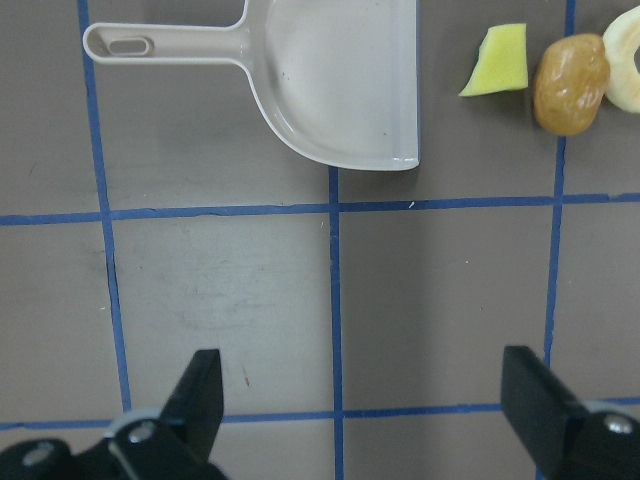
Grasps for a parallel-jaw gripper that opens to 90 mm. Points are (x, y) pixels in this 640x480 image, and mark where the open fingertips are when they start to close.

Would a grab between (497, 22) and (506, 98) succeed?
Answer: Yes

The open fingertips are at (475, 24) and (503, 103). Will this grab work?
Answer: Yes

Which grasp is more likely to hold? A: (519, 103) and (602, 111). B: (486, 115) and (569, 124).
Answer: A

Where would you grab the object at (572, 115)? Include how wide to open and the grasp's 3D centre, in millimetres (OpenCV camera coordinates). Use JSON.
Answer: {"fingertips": [[525, 64], [612, 71]], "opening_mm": 87, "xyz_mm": [234, -166, 452]}

